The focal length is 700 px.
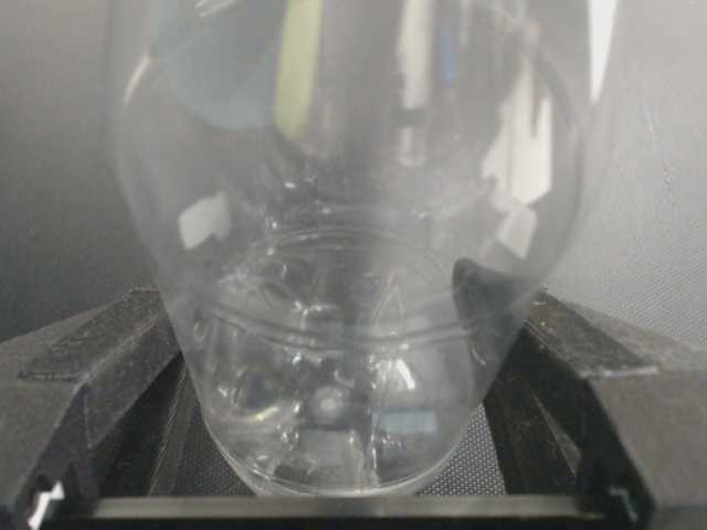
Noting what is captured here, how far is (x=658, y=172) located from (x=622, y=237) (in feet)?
0.083

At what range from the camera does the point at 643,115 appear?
0.207 metres

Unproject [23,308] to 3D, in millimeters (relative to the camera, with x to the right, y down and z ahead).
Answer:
(-78, 12, 172)

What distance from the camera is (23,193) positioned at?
190mm

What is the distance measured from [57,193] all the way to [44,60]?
0.172ft

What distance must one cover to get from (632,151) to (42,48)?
7.11 inches

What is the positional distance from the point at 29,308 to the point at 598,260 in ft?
0.473

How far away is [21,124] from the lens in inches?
7.94

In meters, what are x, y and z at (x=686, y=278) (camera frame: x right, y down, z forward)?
(0.088, 0.005, 0.179)

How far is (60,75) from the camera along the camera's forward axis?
21.2 cm

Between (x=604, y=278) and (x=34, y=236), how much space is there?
14.8cm

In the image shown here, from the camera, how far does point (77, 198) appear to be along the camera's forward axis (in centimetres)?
18.9

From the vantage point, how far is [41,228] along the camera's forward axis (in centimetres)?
18.4

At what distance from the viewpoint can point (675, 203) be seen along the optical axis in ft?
0.624

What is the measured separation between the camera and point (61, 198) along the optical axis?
7.42 inches

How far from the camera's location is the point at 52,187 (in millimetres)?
191

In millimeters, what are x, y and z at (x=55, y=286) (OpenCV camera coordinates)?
(-71, 7, 176)
